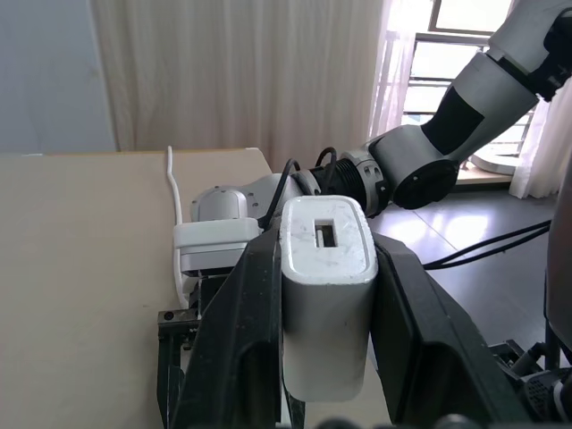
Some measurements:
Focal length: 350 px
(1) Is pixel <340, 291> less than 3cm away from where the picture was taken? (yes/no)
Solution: no
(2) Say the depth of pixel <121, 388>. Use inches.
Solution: Along the camera's viewing axis, pixel <121, 388> is 9.8in out.
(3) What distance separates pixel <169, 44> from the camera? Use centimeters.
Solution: The distance from the camera to pixel <169, 44> is 115.5cm.
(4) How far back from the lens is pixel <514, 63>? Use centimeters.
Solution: In camera coordinates, pixel <514, 63> has a depth of 27.0cm.
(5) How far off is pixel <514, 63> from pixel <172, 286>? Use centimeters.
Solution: The real-world distance between pixel <172, 286> and pixel <514, 63> is approximately 35.2cm.
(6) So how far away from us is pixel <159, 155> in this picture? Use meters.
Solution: Pixel <159, 155> sits 0.669m from the camera.
